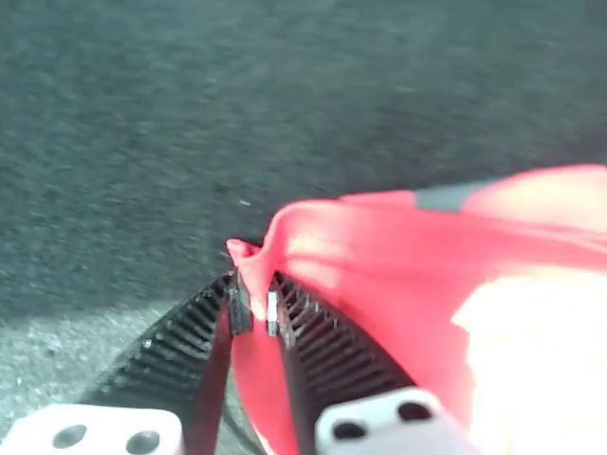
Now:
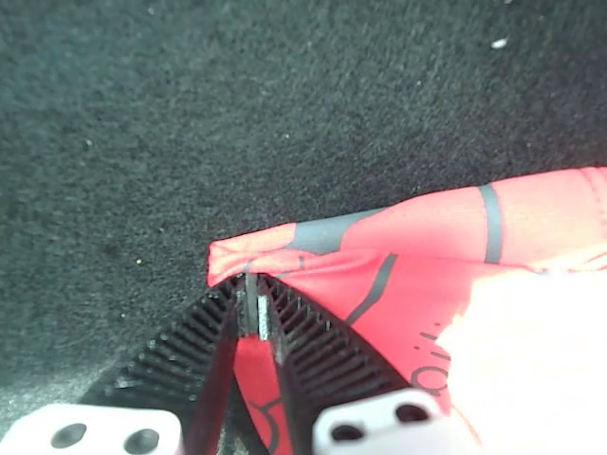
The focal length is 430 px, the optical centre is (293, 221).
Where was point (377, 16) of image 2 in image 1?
out of view
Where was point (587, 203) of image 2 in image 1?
out of view
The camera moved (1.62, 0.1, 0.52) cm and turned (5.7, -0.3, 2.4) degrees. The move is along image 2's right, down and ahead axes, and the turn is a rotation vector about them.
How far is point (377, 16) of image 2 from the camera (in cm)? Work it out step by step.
Same point in image 1: out of view, so can't triangulate
Depth ≈ 10.6 cm
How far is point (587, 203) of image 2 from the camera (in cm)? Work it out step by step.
Same point in image 1: out of view, so can't triangulate
Depth ≈ 12.3 cm
